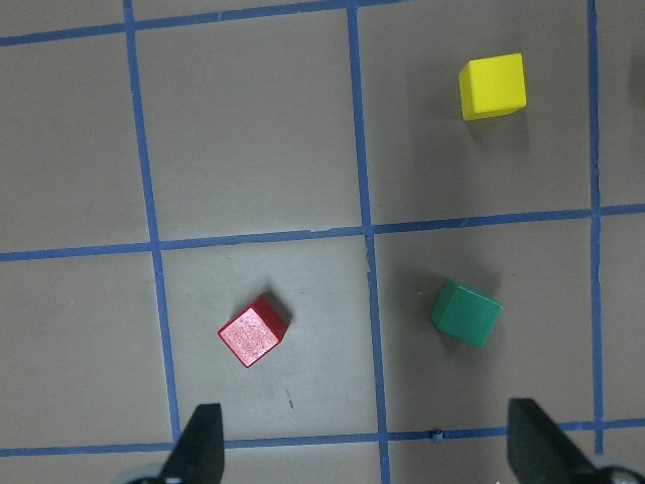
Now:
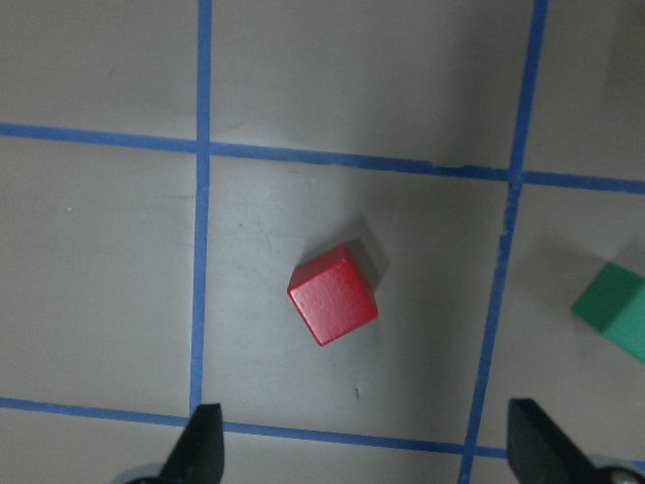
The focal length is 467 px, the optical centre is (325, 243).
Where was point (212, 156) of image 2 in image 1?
[162, 251]
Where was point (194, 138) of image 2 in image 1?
[148, 241]
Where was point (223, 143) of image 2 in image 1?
[168, 241]
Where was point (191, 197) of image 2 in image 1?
[152, 277]
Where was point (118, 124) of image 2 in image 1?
[102, 240]
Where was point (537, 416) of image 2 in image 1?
on the gripper
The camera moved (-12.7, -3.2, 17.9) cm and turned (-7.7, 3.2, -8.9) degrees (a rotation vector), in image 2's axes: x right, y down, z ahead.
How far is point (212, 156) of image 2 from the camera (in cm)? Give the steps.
Same point in image 1: (162, 251)
Lens distortion: small
With the camera's turn undone = (162, 251) rotated by (7.7, -3.2, 8.9) degrees = (136, 159)
Parallax in x = 136 - 212 = -76 px
Pixels from centre = 136 - 325 = -189 px
Depth = (focal length * move right - pixels from centre * move ahead) / parallax = (467 * (-12.7) - (-189) * 17.9) / (-76) = (-5930.9 - (-3383.1)) / (-76) = -2547.8 / (-76) = 33.5 cm
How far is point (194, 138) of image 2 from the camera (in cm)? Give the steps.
Same point in image 1: (148, 241)
Lens distortion: small
With the camera's turn undone = (148, 241) rotated by (7.7, -3.2, 8.9) degrees = (122, 147)
Parallax in x = 122 - 194 = -72 px
Pixels from centre = 122 - 325 = -203 px
Depth = (focal length * move right - pixels from centre * move ahead) / parallax = (467 * (-12.7) - (-203) * 17.9) / (-72) = (-5930.9 - (-3633.7)) / (-72) = -2297.2 / (-72) = 31.9 cm
